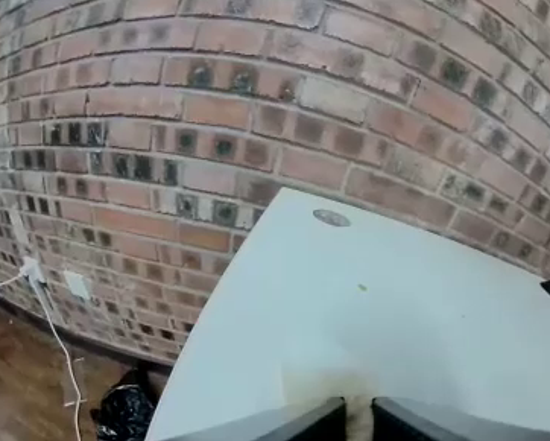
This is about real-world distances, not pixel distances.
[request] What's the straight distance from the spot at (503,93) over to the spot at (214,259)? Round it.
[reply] 26 inches
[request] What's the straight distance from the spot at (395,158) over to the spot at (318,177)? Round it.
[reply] 6 inches
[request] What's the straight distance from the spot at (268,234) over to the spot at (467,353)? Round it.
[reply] 9 inches
